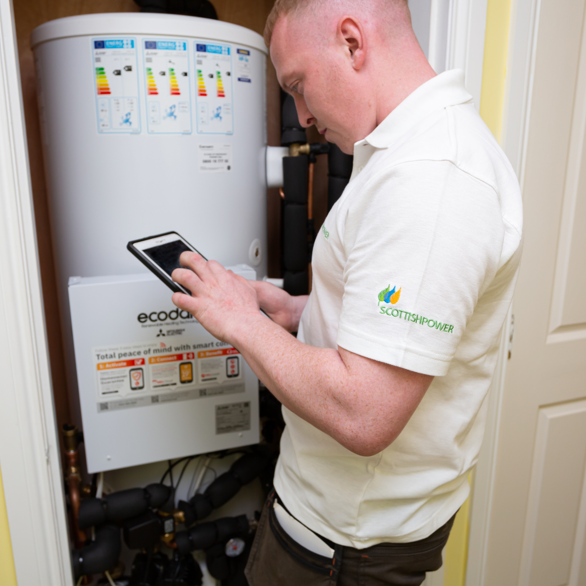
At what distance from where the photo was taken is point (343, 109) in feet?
2.14

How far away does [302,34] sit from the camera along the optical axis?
25.0 inches

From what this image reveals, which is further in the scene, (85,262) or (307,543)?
(85,262)

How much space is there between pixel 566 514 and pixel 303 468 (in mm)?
1009

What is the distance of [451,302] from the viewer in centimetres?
49

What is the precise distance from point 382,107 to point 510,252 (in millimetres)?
250

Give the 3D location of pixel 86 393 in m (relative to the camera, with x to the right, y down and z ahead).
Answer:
(-0.43, 0.21, 0.98)

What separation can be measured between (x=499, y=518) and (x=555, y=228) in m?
0.77

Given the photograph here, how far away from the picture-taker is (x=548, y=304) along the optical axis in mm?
1177

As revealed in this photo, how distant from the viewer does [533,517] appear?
1307 mm

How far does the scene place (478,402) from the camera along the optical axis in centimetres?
69

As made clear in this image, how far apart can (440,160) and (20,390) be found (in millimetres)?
723

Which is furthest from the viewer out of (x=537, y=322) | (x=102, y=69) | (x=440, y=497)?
(x=537, y=322)

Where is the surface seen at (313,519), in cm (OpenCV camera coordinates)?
(3, 36, 75)

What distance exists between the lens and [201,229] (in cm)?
106

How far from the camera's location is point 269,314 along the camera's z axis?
3.19 feet

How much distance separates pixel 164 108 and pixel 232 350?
0.53 metres

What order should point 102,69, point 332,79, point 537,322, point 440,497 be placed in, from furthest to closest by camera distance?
1. point 537,322
2. point 102,69
3. point 440,497
4. point 332,79

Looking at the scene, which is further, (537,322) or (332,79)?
(537,322)

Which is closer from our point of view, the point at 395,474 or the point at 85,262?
the point at 395,474

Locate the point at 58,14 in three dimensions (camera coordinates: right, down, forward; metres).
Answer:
(-0.61, -0.72, 1.23)

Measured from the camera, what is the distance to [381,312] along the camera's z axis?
49cm

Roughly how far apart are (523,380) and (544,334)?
13 cm
